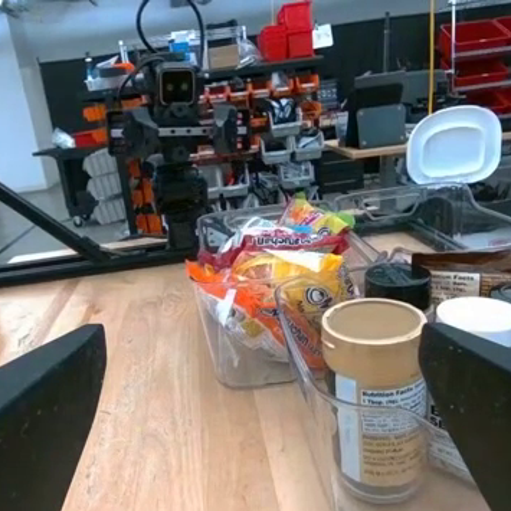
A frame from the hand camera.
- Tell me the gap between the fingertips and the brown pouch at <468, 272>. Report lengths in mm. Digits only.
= 267
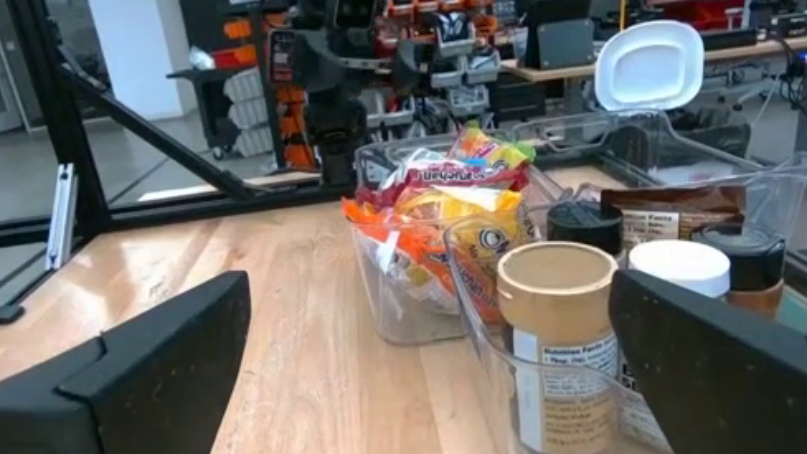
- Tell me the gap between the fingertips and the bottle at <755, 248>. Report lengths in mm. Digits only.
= 246
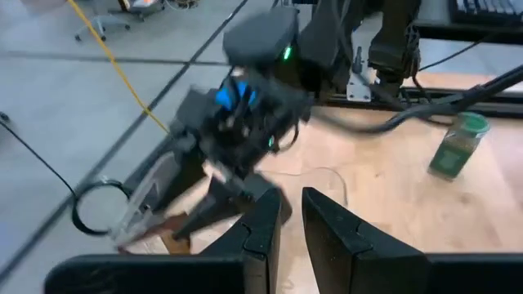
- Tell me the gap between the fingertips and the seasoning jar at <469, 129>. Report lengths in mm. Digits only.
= 385
